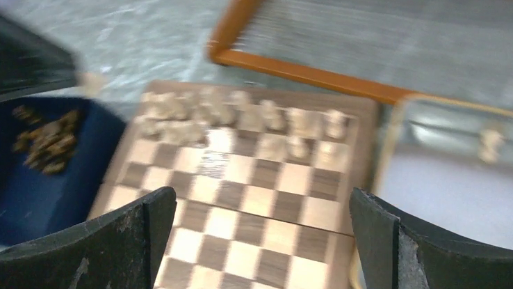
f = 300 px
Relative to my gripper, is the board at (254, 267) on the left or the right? For alignment with the board at (254, 267), the direction of travel is left.
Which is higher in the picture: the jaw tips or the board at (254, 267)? The jaw tips are higher in the picture.
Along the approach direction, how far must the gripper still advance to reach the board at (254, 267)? Ignoring sideways offset, the board at (254, 267) is ahead of the fingertips along the tool axis by 2 centimeters.
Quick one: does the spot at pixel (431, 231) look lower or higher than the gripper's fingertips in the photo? In the photo, the spot at pixel (431, 231) appears lower than the gripper's fingertips.
